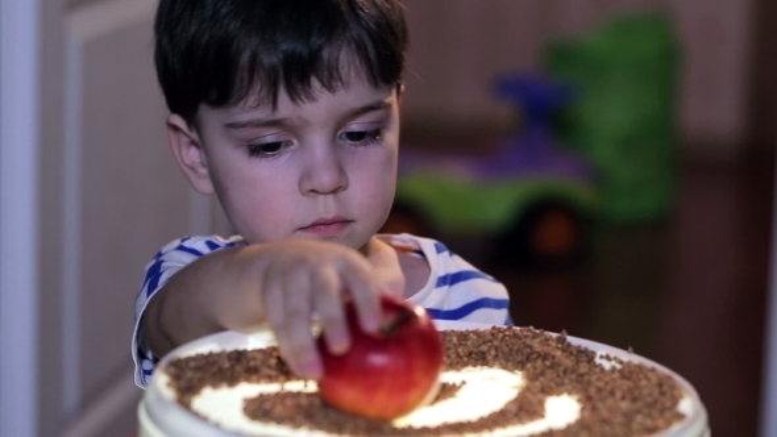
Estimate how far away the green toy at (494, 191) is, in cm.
276.7
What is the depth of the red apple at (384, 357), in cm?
99.1
